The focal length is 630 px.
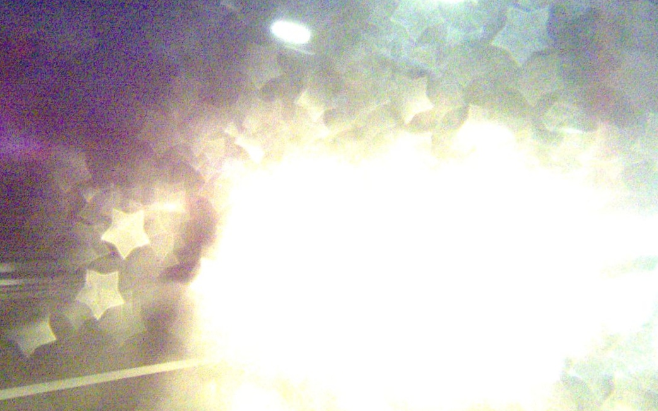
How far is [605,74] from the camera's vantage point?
7394 mm

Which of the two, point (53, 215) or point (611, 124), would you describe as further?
point (53, 215)

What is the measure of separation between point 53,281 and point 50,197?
189 inches

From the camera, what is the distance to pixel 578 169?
6607mm

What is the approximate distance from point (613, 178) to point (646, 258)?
1.02m

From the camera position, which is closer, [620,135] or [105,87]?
[620,135]

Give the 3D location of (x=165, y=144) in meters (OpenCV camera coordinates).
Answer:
(-4.41, -1.59, 16.37)

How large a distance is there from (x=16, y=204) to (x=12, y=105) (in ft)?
7.43

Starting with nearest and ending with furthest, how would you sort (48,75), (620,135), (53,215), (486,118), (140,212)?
(486,118) < (620,135) < (48,75) < (53,215) < (140,212)

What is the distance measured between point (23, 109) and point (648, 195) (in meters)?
12.1

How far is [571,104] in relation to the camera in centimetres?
658

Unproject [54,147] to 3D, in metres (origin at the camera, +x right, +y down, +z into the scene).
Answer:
(-6.01, -1.23, 13.04)

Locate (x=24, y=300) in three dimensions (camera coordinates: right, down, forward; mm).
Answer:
(-4350, 1307, 8411)

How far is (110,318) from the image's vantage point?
8.98m

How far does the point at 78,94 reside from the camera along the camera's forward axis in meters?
12.5

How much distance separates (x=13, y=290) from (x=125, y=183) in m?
5.83

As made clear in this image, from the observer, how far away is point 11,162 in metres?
11.8

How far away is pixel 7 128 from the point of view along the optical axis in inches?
461

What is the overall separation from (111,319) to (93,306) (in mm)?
441

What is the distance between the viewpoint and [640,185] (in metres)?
7.67

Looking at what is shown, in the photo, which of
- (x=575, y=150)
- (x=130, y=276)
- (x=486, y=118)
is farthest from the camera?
(x=130, y=276)

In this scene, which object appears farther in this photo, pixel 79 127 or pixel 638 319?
pixel 79 127

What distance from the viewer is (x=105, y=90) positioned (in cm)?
1271
